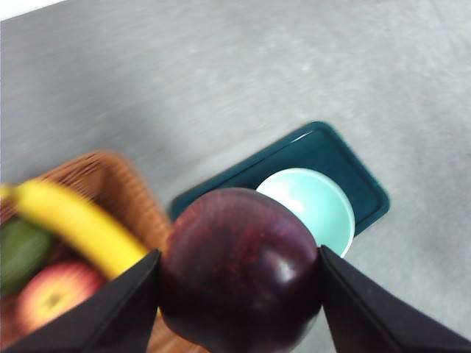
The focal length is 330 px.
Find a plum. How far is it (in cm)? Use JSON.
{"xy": [239, 277], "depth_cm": 9.2}
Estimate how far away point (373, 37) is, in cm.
58.2
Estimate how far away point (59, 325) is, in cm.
7.5
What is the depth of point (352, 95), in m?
0.530
